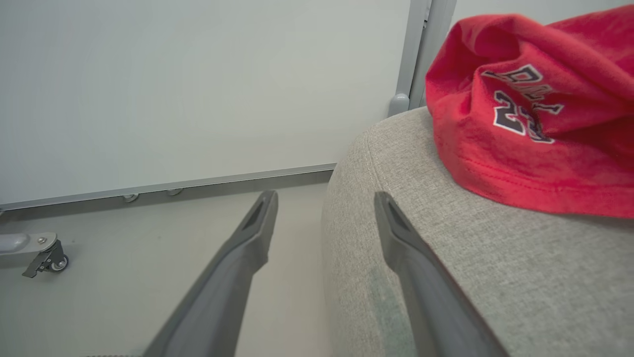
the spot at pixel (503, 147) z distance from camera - 5 in
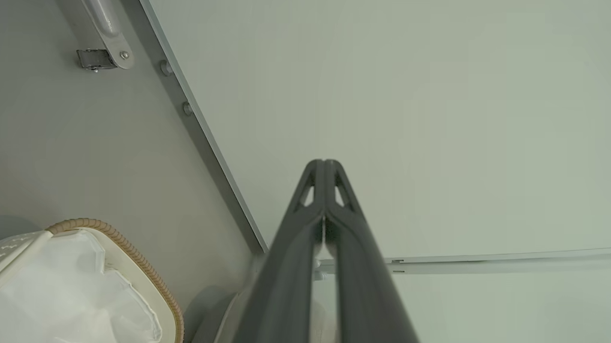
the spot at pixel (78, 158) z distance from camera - 19 in
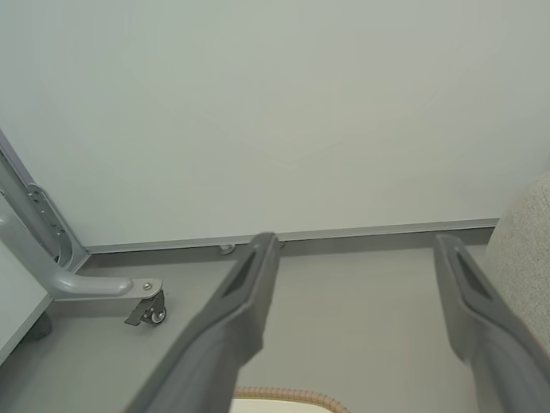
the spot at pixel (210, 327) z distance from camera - 3 in
